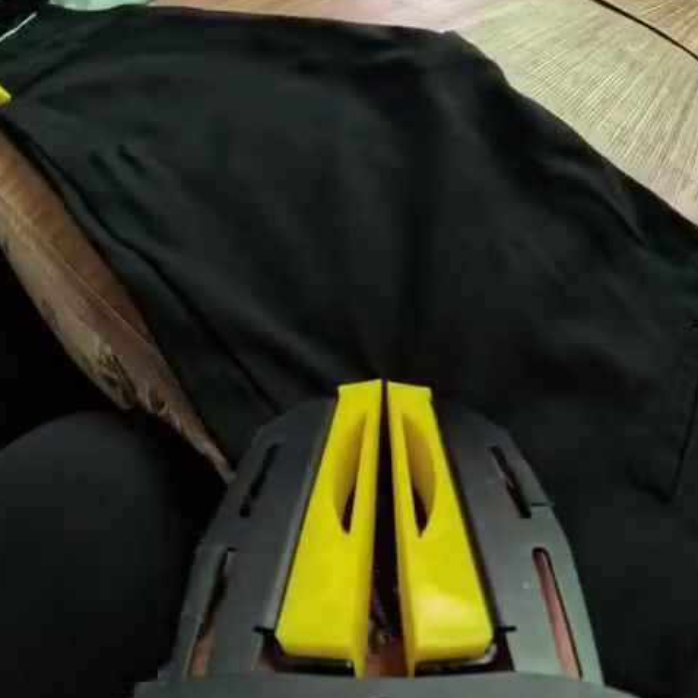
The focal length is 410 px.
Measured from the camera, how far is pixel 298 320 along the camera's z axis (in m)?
0.195

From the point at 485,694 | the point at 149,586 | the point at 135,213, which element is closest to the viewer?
the point at 485,694

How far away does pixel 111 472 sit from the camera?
19.1 cm

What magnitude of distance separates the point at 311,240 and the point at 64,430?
0.178 metres

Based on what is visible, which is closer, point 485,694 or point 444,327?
point 485,694

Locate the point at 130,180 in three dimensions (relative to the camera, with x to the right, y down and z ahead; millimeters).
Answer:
(-151, -119, 252)

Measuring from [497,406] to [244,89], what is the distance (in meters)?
0.303

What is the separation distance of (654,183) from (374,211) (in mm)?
256

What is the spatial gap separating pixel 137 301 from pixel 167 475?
9.6 centimetres

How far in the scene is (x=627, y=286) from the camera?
0.191m

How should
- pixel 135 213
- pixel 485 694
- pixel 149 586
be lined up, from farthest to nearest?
1. pixel 135 213
2. pixel 149 586
3. pixel 485 694

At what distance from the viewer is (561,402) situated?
163 millimetres

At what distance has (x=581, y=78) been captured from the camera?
339 mm

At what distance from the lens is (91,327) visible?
0.237 metres

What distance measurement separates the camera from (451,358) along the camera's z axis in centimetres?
18.0

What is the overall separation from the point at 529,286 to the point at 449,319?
4.8 cm

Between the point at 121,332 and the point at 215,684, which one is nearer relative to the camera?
the point at 215,684

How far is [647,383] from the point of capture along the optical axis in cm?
15.8

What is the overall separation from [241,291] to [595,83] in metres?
0.418

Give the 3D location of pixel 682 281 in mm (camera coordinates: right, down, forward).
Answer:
(194, -47, 190)

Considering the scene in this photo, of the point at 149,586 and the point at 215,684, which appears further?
the point at 149,586

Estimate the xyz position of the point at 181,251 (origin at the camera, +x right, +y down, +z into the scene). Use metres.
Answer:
(-0.094, -0.056, 0.220)

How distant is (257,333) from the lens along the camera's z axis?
0.192 meters
